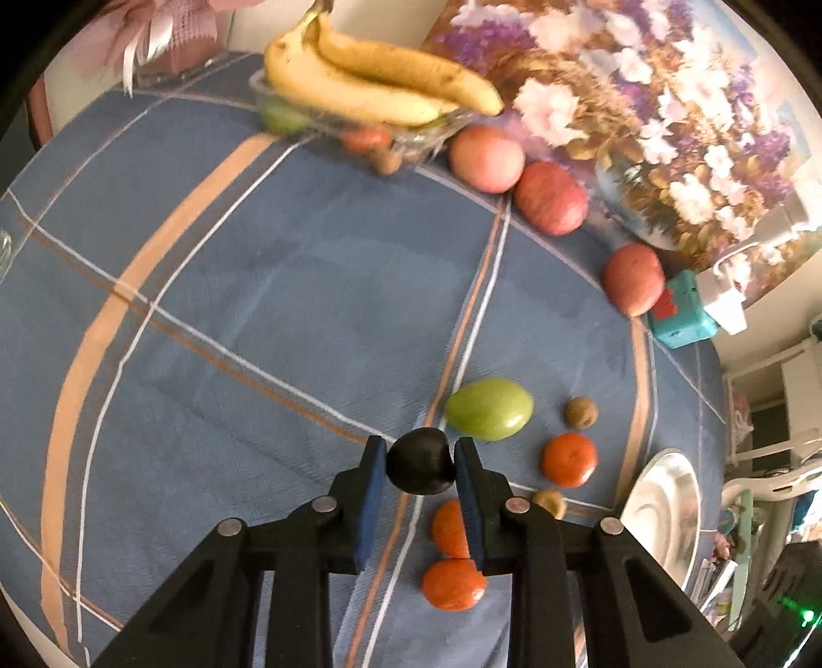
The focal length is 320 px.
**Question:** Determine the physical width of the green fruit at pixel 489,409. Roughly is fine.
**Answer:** 35 mm

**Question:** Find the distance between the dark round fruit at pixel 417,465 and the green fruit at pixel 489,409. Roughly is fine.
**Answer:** 70 mm

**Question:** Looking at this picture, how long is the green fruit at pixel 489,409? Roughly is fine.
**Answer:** 53 mm

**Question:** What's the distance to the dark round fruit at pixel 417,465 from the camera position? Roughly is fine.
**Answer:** 112 mm

